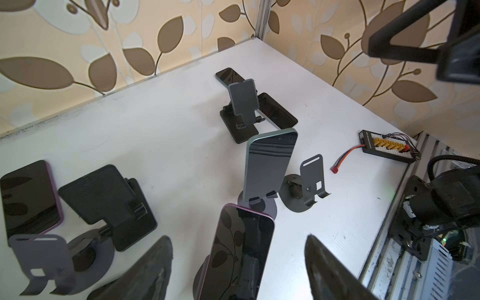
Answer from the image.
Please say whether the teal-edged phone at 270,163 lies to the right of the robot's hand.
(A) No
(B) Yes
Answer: B
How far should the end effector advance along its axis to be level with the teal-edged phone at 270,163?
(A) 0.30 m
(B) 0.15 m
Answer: B
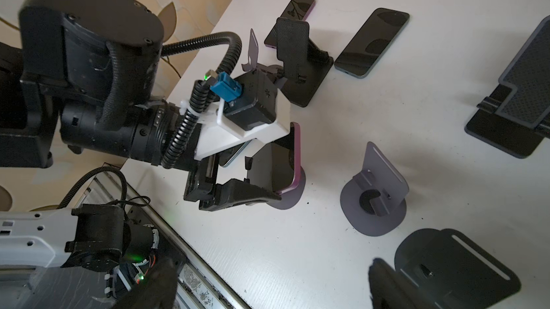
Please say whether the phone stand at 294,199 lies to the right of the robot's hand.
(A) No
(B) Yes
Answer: B
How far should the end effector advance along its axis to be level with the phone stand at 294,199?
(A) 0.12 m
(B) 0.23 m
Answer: B
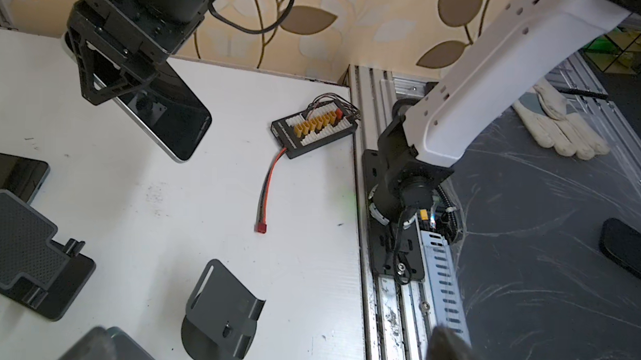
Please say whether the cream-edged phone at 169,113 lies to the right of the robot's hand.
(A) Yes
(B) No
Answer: B
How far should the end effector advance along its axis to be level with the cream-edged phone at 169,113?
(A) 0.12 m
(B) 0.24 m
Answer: B
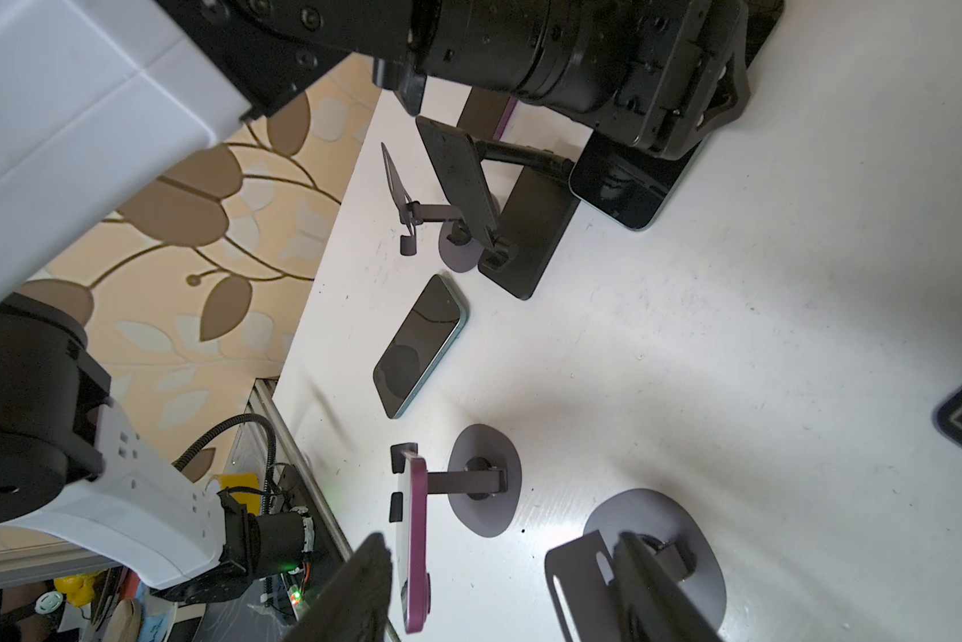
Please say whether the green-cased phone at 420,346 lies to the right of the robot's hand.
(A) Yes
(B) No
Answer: B
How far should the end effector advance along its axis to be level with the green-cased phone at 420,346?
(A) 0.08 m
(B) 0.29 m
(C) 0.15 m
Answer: B
